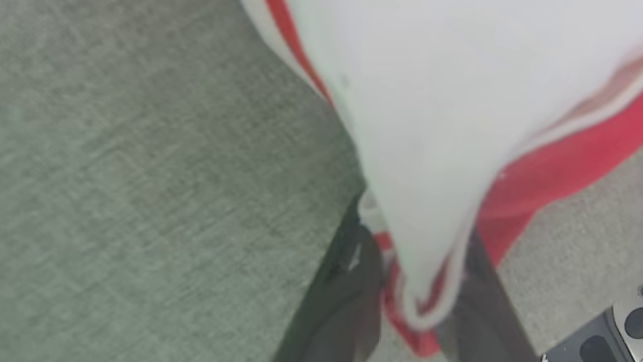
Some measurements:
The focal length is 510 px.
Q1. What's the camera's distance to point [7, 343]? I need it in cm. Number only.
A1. 10.9

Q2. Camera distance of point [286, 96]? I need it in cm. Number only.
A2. 9.4

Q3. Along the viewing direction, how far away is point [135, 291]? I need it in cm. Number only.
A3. 10.6

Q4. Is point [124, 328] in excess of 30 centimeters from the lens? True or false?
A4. false

